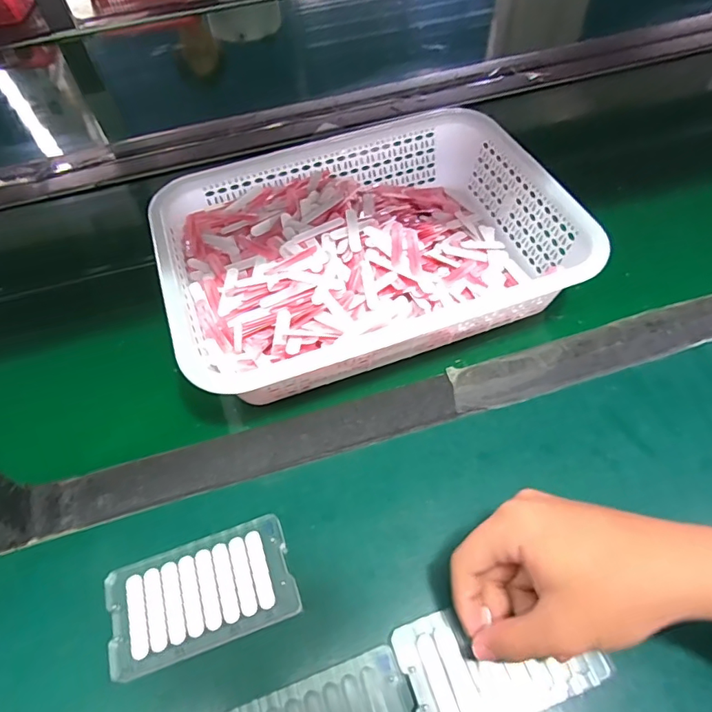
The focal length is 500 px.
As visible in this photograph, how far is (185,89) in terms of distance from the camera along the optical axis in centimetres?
202.0

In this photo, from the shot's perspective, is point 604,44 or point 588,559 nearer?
point 588,559

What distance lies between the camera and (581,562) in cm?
25.2

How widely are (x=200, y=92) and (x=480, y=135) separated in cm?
191.6

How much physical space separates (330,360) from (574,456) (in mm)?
209

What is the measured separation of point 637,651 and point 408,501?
0.548ft

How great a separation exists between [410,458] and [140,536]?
210 mm

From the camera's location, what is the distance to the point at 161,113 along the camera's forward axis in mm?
2023

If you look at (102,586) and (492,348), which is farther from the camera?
(492,348)

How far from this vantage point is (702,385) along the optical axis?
1.387 feet

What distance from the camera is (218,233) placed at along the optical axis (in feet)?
1.596

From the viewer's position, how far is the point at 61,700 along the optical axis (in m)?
0.312

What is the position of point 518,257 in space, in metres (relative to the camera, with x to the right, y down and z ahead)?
(0.164, -0.099, 0.505)

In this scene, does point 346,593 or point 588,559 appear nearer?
point 588,559

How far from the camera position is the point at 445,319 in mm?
432

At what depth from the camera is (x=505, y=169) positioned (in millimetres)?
505

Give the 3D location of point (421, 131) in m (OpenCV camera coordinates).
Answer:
(0.071, -0.243, 0.540)

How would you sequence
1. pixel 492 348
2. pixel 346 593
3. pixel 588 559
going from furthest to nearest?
pixel 492 348 → pixel 346 593 → pixel 588 559

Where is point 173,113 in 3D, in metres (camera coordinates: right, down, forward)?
(-0.747, -0.995, 2.045)

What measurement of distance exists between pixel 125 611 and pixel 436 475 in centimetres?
23.4

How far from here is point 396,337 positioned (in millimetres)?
413

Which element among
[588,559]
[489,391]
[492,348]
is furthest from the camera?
[492,348]

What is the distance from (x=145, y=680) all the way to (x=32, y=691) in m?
0.075
